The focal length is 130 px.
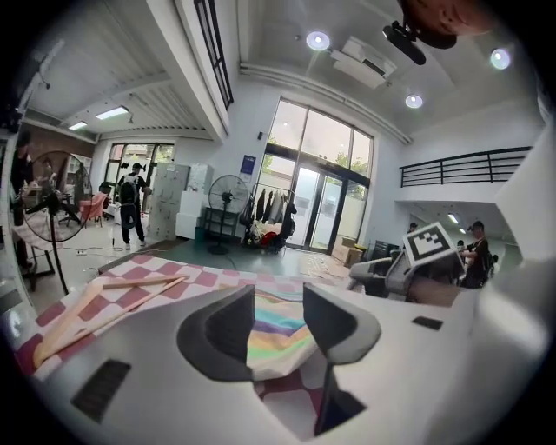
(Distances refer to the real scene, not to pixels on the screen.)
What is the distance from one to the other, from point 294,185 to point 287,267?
2.188 m

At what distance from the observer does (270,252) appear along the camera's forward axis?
9.838 ft

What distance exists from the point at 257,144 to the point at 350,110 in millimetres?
3322

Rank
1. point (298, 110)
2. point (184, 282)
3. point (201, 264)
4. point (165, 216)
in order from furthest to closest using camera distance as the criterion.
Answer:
1. point (298, 110)
2. point (165, 216)
3. point (201, 264)
4. point (184, 282)

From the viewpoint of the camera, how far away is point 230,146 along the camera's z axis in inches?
113.72

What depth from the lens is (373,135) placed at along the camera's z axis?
11.945 feet

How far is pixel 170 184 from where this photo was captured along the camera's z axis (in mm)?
2379

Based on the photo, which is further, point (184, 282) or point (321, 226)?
point (321, 226)

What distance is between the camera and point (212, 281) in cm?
37.2

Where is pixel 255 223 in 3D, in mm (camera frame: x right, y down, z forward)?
(-537, 51, 3021)

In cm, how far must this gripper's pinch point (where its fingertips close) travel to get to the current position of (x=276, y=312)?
26.0

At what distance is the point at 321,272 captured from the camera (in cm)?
245.5

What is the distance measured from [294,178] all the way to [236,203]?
1729mm

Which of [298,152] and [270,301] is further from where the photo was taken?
[298,152]

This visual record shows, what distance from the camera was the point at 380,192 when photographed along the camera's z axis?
3704 mm

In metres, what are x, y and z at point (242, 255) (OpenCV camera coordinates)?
(-0.701, 0.651, 2.457)

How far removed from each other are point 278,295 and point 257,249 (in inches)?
106.90

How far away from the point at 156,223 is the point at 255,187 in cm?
255.9

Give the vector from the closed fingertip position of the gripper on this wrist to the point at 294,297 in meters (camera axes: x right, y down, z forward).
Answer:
(0.041, 0.192, 0.276)

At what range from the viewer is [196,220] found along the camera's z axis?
97.83 inches

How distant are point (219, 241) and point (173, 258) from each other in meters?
0.920

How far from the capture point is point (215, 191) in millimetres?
2238

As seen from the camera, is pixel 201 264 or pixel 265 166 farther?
pixel 265 166

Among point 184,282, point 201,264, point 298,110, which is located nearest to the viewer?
point 184,282

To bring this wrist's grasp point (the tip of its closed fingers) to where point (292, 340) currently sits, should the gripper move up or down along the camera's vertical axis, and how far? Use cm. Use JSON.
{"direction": "down", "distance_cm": 18.6}

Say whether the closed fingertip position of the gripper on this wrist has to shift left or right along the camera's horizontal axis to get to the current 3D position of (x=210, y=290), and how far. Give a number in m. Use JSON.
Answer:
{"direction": "left", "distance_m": 0.204}

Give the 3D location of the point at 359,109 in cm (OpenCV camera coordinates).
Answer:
(251.4, -350.7, 297.9)
